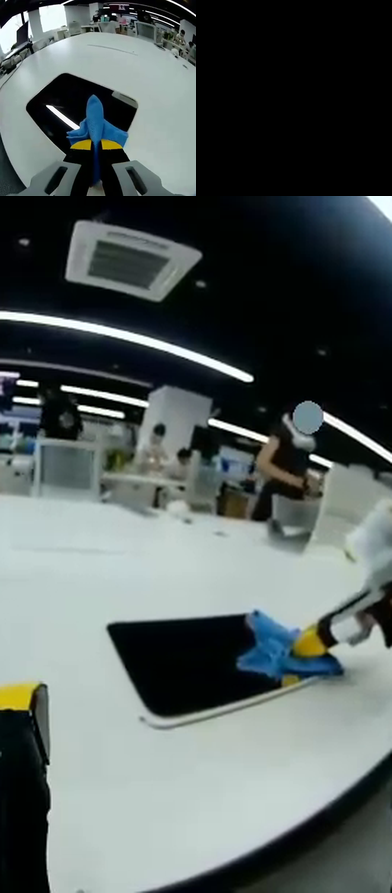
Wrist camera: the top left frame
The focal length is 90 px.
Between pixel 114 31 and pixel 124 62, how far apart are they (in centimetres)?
177.9

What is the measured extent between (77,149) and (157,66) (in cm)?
39.1

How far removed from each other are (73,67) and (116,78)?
0.488 feet

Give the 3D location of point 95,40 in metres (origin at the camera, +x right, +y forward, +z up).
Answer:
(-0.008, 0.543, 0.409)

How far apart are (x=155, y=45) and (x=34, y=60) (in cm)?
95.8

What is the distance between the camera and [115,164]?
0.181 ft

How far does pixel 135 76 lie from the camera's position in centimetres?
24.1

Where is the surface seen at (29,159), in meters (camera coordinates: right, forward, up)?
(-0.125, 0.096, -0.114)

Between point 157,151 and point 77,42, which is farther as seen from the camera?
point 77,42

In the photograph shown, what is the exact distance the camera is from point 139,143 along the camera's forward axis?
124 mm

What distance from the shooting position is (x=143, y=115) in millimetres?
159

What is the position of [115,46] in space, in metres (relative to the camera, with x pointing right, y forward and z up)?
(0.103, 0.442, 0.295)

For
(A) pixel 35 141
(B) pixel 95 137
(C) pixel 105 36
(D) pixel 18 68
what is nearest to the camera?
(B) pixel 95 137

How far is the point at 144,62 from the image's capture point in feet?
1.031

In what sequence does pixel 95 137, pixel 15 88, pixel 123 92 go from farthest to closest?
pixel 15 88, pixel 123 92, pixel 95 137

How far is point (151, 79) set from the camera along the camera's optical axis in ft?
0.780

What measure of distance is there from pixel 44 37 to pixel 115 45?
505.7cm

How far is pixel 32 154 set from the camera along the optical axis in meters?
0.105

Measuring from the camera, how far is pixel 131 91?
20.1 centimetres

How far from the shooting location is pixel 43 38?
3281mm

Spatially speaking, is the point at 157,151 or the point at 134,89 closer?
the point at 157,151

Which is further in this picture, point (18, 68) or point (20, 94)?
point (18, 68)

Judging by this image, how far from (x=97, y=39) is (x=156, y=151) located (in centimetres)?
71.8
